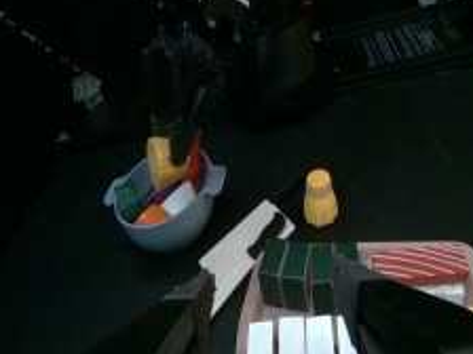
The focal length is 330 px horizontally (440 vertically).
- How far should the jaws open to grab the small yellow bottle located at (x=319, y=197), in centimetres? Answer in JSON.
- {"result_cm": 3.6}
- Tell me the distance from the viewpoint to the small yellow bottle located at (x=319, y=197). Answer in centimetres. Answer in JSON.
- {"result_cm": 37.3}
